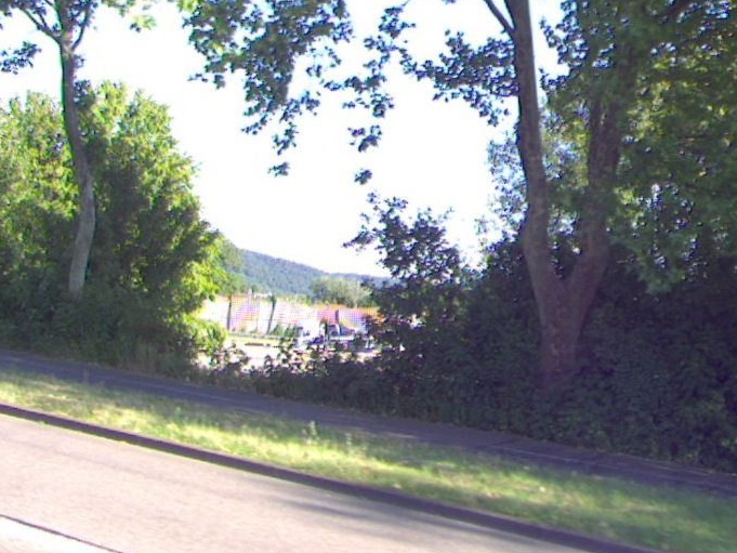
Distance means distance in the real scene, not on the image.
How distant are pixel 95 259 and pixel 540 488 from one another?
16982 millimetres

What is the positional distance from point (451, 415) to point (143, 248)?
11410mm

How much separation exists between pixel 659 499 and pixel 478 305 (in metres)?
8.58

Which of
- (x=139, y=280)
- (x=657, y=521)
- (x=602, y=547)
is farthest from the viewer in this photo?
(x=139, y=280)

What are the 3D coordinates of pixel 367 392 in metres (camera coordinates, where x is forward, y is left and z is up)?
(19.30, -0.02, -2.01)

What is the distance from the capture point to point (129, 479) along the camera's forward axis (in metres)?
9.68

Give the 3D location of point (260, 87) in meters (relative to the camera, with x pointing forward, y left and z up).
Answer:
(16.00, 1.49, 2.61)

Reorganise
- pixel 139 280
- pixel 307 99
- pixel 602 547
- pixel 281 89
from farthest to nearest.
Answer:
pixel 139 280 > pixel 307 99 > pixel 281 89 > pixel 602 547

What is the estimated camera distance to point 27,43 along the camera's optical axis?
24.3 metres

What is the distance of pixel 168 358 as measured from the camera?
22239 millimetres

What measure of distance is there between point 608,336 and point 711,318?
1781mm

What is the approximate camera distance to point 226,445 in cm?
1180

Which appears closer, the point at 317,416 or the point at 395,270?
the point at 317,416

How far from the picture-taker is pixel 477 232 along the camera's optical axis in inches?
2157

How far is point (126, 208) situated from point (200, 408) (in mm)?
11807

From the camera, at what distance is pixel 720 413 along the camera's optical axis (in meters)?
16.0

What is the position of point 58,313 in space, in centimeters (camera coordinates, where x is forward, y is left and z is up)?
(2376, 645, -79)

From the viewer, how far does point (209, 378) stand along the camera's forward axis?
21606 millimetres

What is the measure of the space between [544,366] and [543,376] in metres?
0.17

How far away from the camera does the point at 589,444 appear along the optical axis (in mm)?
16893

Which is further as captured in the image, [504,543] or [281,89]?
[281,89]

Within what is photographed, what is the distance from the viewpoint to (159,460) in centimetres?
1122

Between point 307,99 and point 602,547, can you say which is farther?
point 307,99
